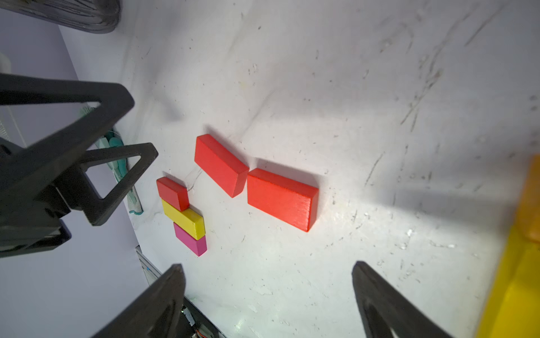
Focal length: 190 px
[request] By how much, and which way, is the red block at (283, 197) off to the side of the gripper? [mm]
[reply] It comes to 12 mm to the right.
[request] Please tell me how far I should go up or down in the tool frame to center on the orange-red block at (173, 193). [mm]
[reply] In the gripper's own frame, the vertical correction needed to align with the orange-red block at (173, 193) is 61 mm down.
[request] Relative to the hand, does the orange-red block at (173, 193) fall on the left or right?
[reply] From what I can see, left.
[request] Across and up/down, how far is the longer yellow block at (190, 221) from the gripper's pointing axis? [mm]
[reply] You'd move 105 mm to the left and 89 mm down.
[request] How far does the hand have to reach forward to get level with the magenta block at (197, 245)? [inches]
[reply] 5.0 in more.
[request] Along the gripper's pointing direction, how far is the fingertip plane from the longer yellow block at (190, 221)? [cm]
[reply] Approx. 13.4 cm.
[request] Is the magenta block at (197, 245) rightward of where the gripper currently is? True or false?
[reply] False
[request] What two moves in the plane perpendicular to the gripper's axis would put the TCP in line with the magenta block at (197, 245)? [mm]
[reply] To center the magenta block at (197, 245) on the tool axis, the gripper moves 98 mm to the left and 125 mm down.
